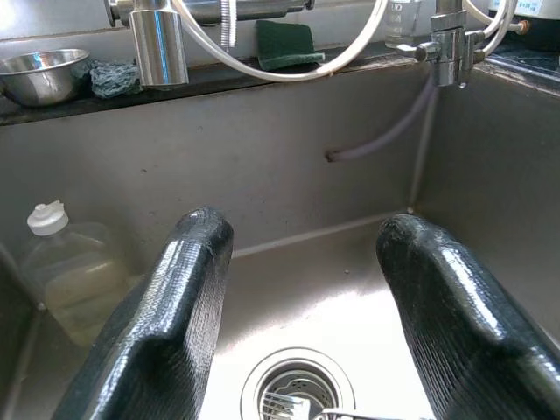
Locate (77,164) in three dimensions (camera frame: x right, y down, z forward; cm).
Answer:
(-20.0, -4.2, 34.2)

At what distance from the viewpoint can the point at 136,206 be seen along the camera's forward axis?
389mm

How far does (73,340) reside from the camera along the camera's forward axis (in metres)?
0.366

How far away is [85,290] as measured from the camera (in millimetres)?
343

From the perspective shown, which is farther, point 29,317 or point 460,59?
point 29,317

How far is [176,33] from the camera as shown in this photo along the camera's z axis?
168 mm

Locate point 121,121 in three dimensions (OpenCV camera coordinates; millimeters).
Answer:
(-152, -81, 331)

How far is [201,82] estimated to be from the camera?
0.337 m

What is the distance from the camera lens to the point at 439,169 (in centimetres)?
44.5

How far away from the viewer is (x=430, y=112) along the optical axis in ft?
1.417

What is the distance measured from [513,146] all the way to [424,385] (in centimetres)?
33.9

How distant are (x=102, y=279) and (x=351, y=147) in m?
0.310

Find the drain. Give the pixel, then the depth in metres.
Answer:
(298, 392), 0.337 metres

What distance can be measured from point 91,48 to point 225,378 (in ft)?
1.127

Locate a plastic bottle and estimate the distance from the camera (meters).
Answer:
(61, 272), 0.324 meters

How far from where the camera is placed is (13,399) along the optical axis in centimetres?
32.6

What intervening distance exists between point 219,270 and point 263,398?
0.981 feet

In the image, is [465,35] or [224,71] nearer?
[465,35]
